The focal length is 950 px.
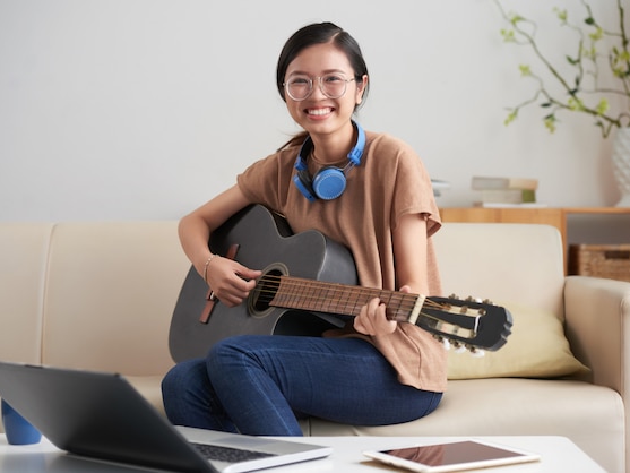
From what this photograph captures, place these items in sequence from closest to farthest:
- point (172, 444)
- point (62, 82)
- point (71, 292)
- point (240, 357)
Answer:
point (172, 444) → point (240, 357) → point (71, 292) → point (62, 82)

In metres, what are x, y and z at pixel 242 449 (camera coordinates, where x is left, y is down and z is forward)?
(0.09, 0.27, 1.18)

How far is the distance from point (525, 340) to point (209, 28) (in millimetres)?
1733

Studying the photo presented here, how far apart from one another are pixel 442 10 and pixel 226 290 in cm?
181

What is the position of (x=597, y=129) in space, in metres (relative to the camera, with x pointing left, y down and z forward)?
(-1.06, -0.40, 3.57)

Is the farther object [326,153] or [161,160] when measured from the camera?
[161,160]

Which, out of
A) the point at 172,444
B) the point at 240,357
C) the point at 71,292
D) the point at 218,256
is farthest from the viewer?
the point at 71,292

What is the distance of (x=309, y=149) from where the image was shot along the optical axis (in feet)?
7.20

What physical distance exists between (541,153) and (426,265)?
5.42 feet

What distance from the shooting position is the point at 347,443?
1.31m

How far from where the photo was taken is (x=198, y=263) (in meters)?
2.27

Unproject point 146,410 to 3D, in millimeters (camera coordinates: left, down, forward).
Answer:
(181, 187, 1017)

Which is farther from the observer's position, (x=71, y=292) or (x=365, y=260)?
(x=71, y=292)

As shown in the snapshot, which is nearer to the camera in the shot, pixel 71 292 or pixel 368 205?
pixel 368 205

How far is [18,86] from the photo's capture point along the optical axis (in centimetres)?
343

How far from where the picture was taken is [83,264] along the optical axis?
2684 mm

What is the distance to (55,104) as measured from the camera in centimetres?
344

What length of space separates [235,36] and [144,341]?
4.39 feet

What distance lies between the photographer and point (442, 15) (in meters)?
3.52

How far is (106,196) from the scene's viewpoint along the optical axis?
344 cm

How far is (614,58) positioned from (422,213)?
1942mm

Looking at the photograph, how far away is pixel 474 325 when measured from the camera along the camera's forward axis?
148 cm

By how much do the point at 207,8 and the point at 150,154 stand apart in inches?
22.5
